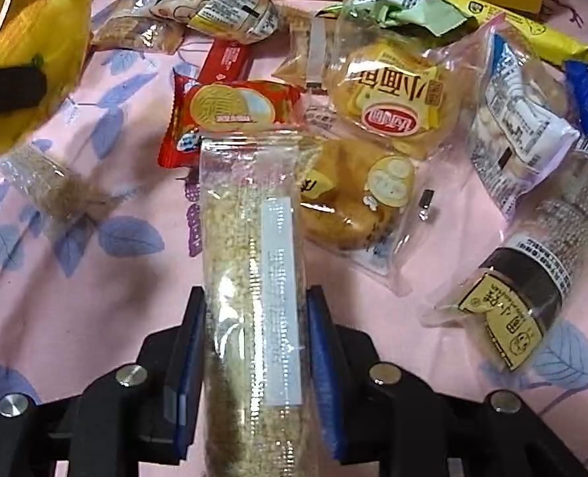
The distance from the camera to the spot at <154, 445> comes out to 0.065 meters.
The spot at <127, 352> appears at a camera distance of 0.175 meters.
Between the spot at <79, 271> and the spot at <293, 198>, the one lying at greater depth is the spot at <79, 271>.
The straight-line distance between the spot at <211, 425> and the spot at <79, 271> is 0.140 meters.
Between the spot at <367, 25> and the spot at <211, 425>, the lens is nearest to the spot at <211, 425>.
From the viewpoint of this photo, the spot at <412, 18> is 0.223 meters away.
